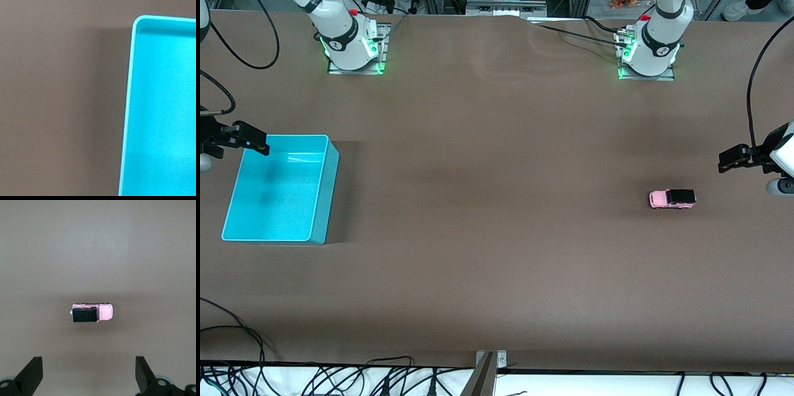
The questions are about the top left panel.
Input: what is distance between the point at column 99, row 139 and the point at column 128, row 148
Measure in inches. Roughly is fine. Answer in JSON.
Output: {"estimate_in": 2}
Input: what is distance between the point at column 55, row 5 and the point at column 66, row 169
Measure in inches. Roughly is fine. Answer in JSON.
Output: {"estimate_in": 10}
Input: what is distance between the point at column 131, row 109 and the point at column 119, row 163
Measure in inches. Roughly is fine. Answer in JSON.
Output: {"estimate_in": 3}
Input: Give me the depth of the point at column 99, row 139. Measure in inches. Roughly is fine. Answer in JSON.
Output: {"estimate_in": 22}
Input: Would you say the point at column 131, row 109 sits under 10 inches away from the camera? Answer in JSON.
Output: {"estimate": false}
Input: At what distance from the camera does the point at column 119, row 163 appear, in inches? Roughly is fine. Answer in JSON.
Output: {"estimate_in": 22}
